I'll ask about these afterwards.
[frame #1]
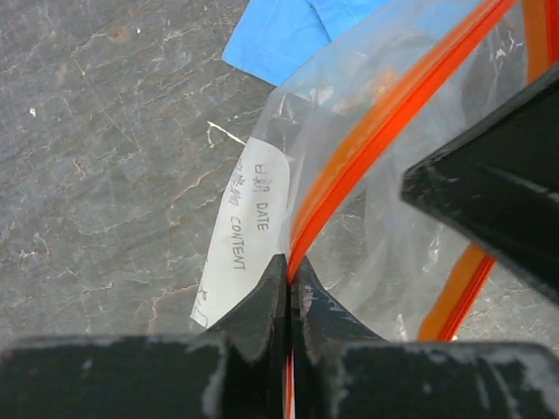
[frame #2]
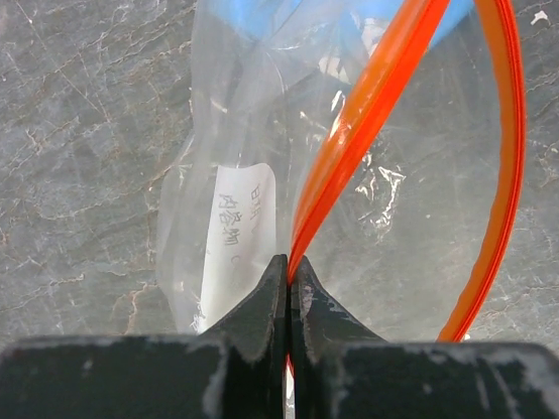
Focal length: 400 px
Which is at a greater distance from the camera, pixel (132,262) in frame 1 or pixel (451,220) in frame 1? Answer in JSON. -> {"result": "pixel (132,262) in frame 1"}
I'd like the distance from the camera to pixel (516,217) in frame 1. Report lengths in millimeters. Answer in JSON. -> {"result_mm": 111}
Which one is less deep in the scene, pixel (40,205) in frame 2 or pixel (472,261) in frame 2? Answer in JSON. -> {"result": "pixel (472,261) in frame 2"}
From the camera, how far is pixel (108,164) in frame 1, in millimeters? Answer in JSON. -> {"result_mm": 396}
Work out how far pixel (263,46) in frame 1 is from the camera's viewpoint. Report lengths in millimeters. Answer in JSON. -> {"result_mm": 358}
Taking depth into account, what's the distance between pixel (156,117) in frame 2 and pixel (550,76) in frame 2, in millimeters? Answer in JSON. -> {"result_mm": 290}
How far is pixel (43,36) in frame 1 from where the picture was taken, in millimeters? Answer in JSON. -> {"result_mm": 422}
